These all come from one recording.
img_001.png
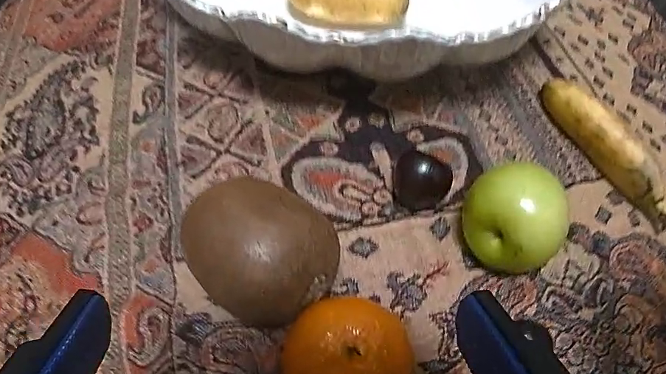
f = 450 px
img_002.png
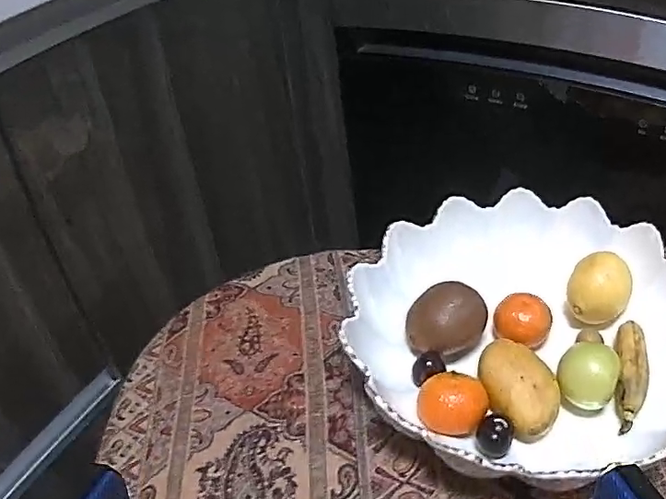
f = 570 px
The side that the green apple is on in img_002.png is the right.
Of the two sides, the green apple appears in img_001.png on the right.
